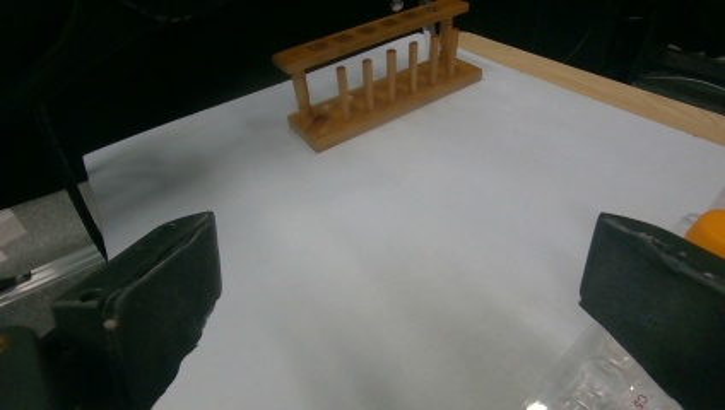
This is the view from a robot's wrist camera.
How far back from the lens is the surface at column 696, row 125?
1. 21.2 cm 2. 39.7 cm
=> 2
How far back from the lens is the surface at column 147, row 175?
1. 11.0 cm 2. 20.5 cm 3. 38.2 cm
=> 3
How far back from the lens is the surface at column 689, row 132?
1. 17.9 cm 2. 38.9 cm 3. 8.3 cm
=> 2
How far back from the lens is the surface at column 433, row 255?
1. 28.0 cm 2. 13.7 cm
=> 1
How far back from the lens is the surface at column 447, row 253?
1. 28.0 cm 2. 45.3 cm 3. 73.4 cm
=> 1
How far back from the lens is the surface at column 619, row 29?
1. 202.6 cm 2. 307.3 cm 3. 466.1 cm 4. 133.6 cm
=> 4
